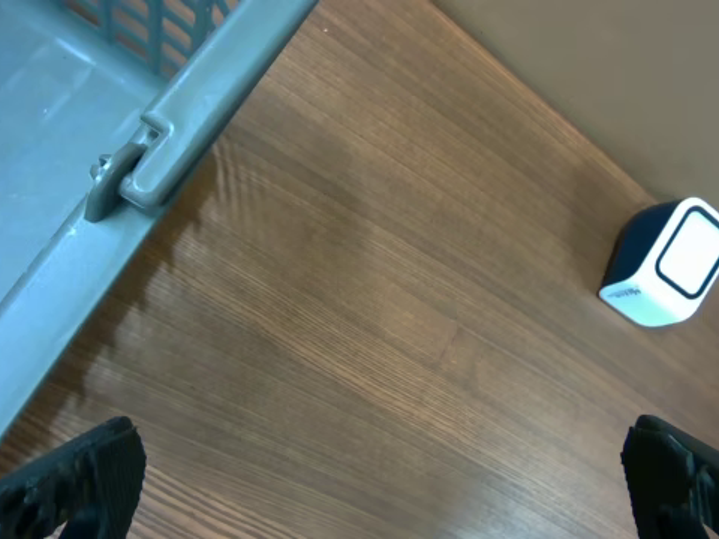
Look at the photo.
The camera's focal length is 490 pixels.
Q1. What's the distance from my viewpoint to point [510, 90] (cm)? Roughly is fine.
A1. 52 cm.

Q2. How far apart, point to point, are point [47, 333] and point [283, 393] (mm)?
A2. 214 mm.

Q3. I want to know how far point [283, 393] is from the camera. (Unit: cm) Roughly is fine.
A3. 40 cm.

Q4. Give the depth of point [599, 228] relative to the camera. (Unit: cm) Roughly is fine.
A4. 54 cm.

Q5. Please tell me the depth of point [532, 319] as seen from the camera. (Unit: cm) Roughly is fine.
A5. 49 cm.

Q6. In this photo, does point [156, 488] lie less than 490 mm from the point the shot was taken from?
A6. Yes.

